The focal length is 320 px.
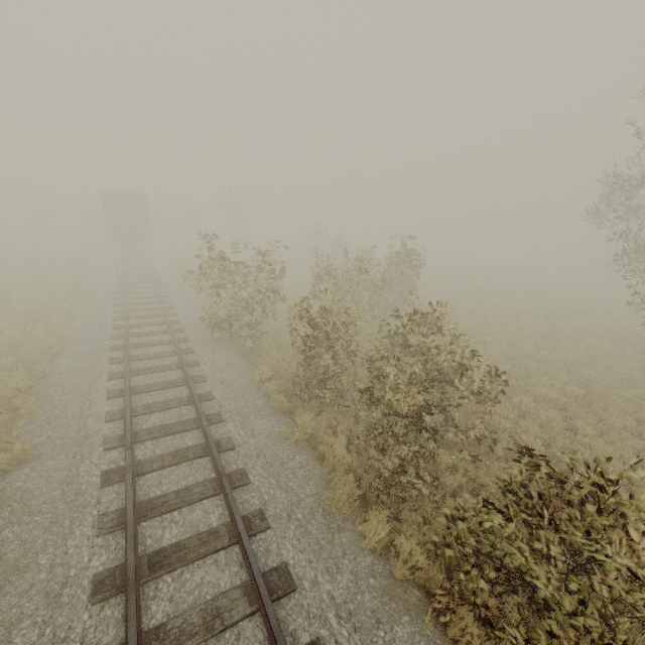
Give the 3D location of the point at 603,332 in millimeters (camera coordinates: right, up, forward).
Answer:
(16237, -554, 18656)

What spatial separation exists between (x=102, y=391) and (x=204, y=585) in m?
6.23

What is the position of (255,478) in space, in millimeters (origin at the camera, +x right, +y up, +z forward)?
(-1339, -3110, 6441)

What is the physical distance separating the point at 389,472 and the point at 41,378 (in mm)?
10416

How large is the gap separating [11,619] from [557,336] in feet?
70.5

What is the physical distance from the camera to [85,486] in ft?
19.6

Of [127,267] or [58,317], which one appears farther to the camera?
[127,267]

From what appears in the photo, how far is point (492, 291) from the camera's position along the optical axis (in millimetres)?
27672

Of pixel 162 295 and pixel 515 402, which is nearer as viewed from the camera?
pixel 515 402

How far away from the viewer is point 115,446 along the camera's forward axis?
22.4 ft

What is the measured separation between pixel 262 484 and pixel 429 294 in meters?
20.8

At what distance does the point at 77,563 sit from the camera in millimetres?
4719

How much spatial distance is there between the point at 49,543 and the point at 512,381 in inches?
529

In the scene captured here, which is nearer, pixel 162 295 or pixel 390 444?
pixel 390 444

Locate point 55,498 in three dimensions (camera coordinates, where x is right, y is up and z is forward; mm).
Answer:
(-4814, -3176, 5824)

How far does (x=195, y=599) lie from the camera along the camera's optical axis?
4418mm

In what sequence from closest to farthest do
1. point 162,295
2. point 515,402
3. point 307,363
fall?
point 307,363 → point 515,402 → point 162,295

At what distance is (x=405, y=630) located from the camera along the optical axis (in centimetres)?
442

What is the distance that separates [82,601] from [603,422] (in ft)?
43.4

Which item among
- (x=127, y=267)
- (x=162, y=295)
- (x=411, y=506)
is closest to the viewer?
(x=411, y=506)

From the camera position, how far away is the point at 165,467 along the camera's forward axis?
21.2ft

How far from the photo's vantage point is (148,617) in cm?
419

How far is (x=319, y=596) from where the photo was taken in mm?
4602
